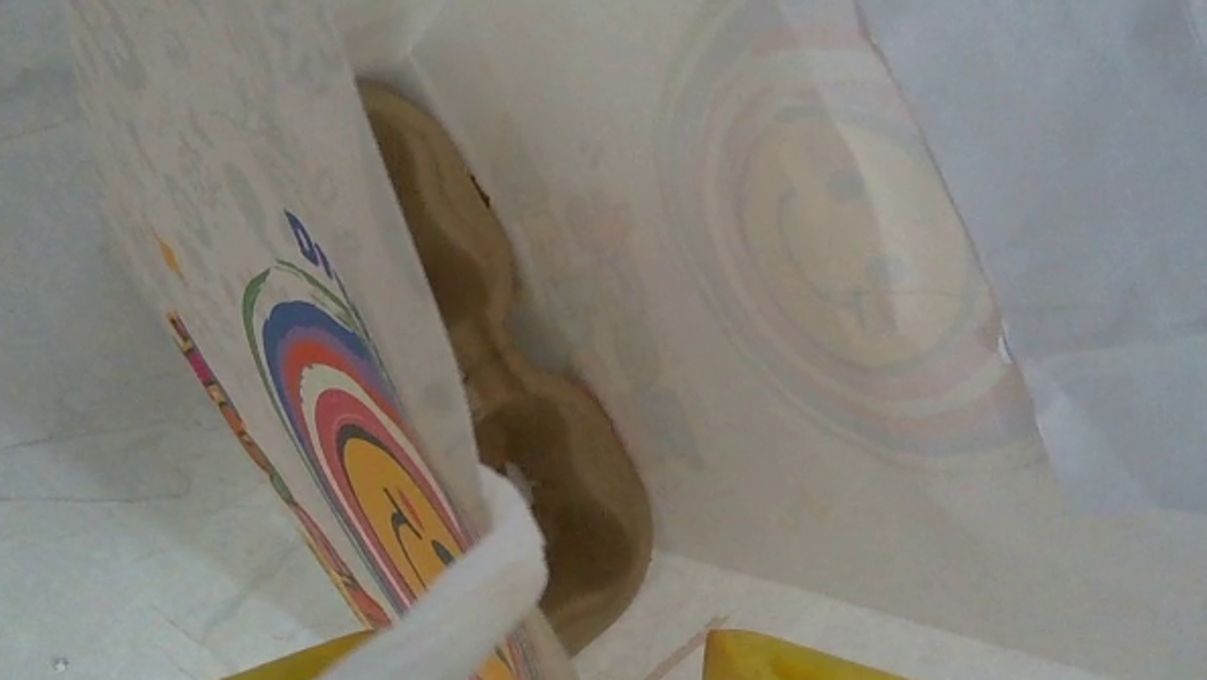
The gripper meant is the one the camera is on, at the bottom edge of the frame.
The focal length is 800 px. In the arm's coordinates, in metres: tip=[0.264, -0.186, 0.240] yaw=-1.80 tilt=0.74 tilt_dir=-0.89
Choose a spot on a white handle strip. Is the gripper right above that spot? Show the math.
White handle strip: at (416, 664)
Where the gripper would land: (247, 527)
Error right in the picture ≈ -0.024 m, after correcting for the viewing angle (in raw pixels, the point is right of the landing spot)
Error up in the picture ≈ 0.009 m, after correcting for the viewing angle (in raw pixels, the point is below the landing spot)
Picture right, in the arm's axes = (cos(yaw), sin(yaw)) = (cos(-1.80), sin(-1.80)) = (-0.227, -0.974)
Picture up, in the arm's axes = (-sin(yaw), cos(yaw)) = (0.974, -0.227)
Move = error right × picture right + error up × picture up = -0.024 × (-0.227, -0.974) + 0.009 × (0.974, -0.227) = (0.014, 0.021) m
Target = tip + move = (0.264, -0.186) + (0.014, 0.021) = (0.278, -0.165) m
Length of the move = √(0.014² + 0.021²) = 0.025 m
Lined up (within 0.02 m)? 0.025 ≥ 0.02, so no
